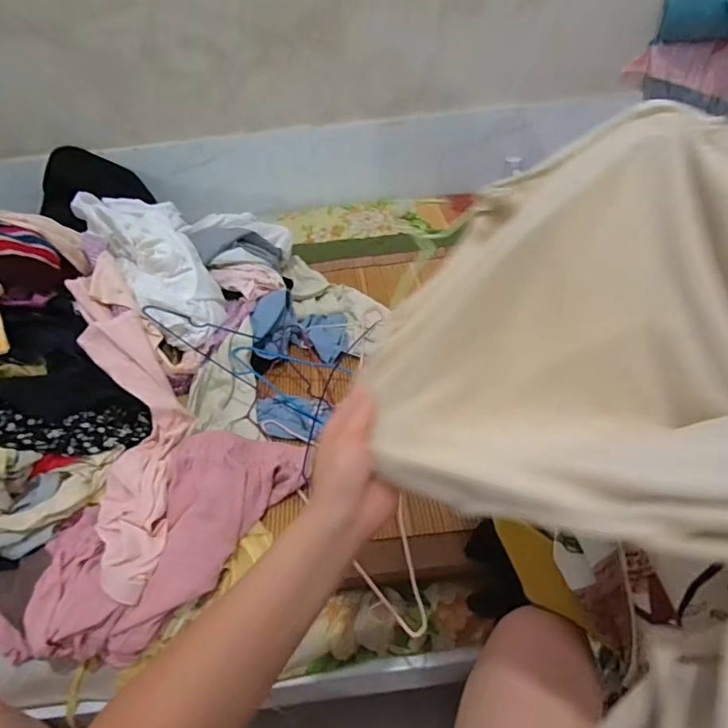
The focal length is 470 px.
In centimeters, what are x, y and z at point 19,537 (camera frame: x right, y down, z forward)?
(-44.0, 22.2, 60.3)

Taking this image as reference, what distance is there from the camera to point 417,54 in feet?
4.131

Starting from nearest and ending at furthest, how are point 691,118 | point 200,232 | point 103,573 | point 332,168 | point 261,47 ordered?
point 691,118 → point 103,573 → point 200,232 → point 261,47 → point 332,168

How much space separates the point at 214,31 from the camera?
1192 mm

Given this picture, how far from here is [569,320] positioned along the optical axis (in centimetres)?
37.5

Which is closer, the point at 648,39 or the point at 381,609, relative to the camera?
the point at 381,609

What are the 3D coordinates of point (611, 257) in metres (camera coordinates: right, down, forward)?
(0.195, -0.083, 0.371)

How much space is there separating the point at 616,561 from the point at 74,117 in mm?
1676

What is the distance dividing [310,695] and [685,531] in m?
0.560

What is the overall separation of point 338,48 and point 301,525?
131.4 centimetres

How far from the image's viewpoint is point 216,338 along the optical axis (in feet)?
2.804

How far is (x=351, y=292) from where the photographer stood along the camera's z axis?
1.043m

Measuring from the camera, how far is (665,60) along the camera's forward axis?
4.101 feet

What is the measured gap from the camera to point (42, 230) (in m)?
0.792

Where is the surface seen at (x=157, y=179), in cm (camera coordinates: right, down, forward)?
(-59.4, -53.2, 136.1)

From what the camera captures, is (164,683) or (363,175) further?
(363,175)

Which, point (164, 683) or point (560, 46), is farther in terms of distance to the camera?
point (560, 46)

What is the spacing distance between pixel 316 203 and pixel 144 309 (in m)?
0.819

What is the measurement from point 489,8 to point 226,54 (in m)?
0.678

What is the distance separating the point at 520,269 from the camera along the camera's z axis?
38.2cm

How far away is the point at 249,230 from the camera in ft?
3.426

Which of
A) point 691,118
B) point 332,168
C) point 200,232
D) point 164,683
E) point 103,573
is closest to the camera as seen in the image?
point 164,683

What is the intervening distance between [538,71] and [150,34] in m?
1.032
